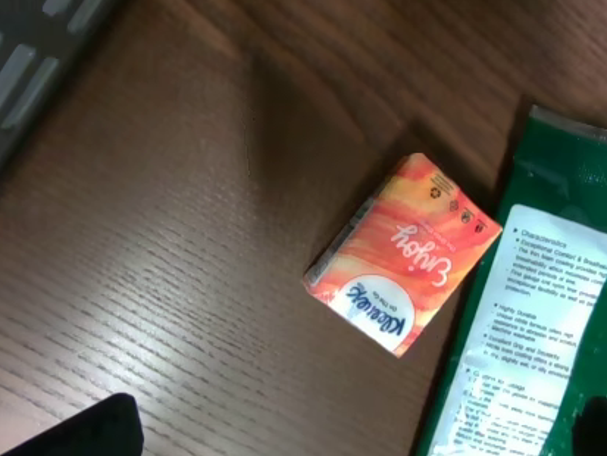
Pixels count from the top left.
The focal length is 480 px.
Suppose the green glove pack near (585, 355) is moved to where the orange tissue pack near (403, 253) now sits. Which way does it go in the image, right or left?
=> Left
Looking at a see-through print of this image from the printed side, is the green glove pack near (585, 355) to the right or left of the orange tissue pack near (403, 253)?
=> Right
